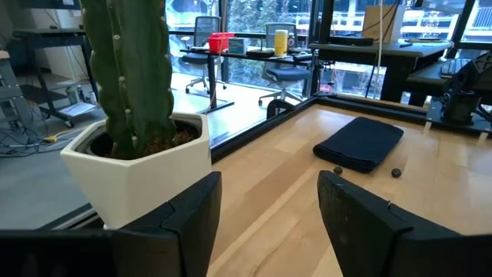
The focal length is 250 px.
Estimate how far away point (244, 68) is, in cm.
366.9
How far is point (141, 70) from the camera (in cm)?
21.6
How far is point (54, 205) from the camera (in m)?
1.577
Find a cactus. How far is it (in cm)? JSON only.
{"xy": [125, 26], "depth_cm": 19.5}
